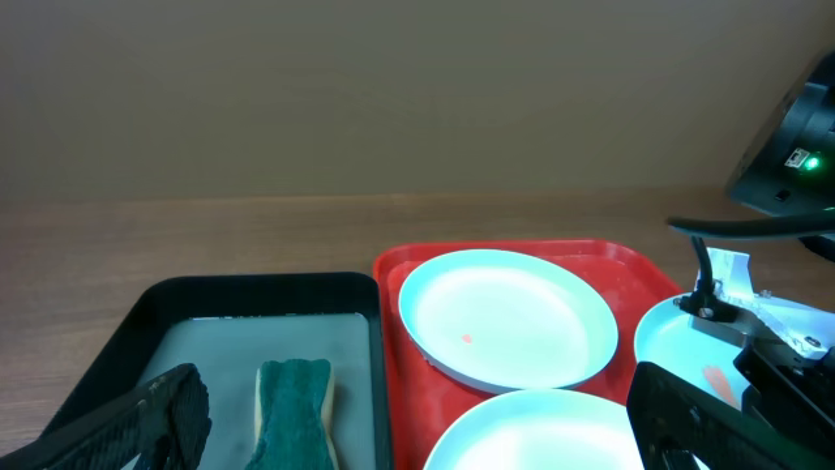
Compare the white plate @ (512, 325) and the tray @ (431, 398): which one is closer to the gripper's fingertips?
the tray

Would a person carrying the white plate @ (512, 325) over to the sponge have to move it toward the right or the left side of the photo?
left

